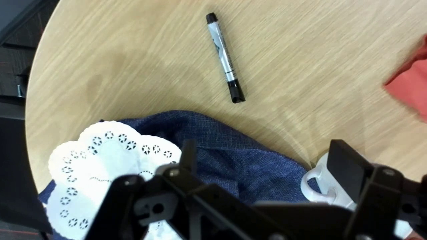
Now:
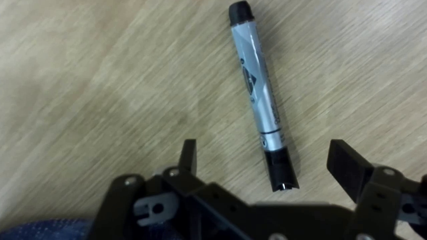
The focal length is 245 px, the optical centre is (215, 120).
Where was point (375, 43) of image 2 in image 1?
[277, 27]
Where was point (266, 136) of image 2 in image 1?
[226, 74]
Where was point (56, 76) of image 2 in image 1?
[132, 50]
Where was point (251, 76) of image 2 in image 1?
[217, 46]
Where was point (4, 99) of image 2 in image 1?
[110, 62]
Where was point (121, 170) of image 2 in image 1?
[162, 95]
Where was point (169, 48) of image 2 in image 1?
[181, 35]
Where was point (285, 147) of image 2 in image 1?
[236, 79]
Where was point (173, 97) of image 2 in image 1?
[184, 58]
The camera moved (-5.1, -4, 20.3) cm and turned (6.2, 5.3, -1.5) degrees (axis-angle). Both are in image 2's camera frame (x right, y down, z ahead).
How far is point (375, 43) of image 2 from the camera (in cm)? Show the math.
In image 1: (277, 27)
Lens distortion: small
Without the rotation = (277, 27) rotated by (-6.2, -5.3, 1.5) degrees = (254, 59)
Disparity in x = 254 - 375 = -121 px
Pixels from centre = 254 - 215 = 39 px
Depth = (focal length * move right - pixels from centre * move ahead) / disparity = (245 * (-5.1) - 39 * 20.3) / (-121) = (-1249.5 - 791.7) / (-121) = -2041.2 / (-121) = 16.9 cm
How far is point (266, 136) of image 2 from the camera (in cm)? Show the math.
In image 1: (226, 74)
Lens distortion: small
Without the rotation = (226, 74) rotated by (-6.2, -5.3, 1.5) degrees = (204, 101)
Disparity in x = 204 - 266 = -62 px
Pixels from centre = 204 - 215 = -11 px
Depth = (focal length * move right - pixels from centre * move ahead) / disparity = (245 * (-5.1) - (-11) * 20.3) / (-62) = (-1249.5 - (-223.3)) / (-62) = -1026.2 / (-62) = 16.6 cm
